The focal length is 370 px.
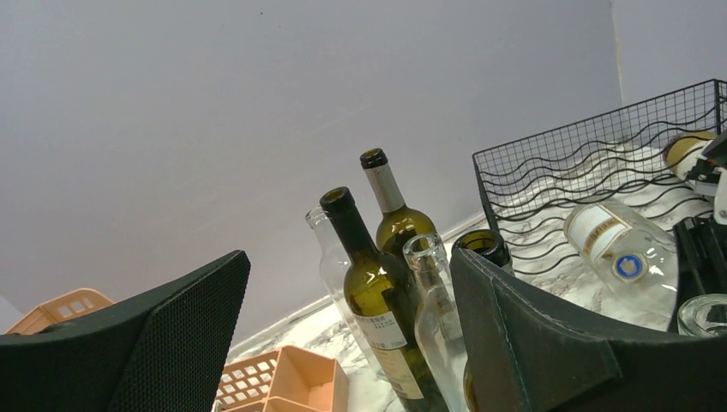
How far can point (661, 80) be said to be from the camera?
70.5 cm

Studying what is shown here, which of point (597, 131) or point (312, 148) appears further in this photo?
point (597, 131)

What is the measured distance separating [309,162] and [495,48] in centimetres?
39.9

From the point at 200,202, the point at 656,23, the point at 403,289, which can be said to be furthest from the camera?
the point at 656,23

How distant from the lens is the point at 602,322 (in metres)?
0.076

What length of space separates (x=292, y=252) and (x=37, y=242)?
0.393m

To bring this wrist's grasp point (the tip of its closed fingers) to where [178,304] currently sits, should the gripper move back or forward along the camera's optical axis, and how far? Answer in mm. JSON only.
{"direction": "back", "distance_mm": 56}

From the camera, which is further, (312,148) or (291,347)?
(312,148)

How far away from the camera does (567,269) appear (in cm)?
54.6

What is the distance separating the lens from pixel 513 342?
0.296ft

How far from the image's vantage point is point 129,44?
518 millimetres

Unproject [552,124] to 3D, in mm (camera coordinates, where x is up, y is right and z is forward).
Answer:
(178, 386, 769)

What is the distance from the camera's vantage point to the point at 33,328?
1.484 feet

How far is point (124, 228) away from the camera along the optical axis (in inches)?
23.47

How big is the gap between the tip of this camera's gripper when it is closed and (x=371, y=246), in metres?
0.206

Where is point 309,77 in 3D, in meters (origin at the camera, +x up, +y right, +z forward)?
(0.215, -0.094, 0.601)

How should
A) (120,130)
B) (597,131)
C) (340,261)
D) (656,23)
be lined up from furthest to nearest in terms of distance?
(597,131) → (656,23) → (120,130) → (340,261)

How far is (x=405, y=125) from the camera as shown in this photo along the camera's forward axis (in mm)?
676

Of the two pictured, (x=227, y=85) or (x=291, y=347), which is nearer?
(x=291, y=347)

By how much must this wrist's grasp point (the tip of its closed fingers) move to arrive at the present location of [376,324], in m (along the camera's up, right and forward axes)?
(-0.090, 0.017, 0.205)

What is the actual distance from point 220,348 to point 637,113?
3.106ft

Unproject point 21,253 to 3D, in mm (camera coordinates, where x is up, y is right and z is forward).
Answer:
(-67, -533, 566)

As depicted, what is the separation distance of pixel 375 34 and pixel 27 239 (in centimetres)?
63.1

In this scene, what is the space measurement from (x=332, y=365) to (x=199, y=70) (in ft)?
1.551

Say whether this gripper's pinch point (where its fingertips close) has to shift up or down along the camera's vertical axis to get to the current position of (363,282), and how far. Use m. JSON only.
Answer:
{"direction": "down", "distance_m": 0.050}

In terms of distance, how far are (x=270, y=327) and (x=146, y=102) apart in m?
0.448

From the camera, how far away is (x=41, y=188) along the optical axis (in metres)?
0.545
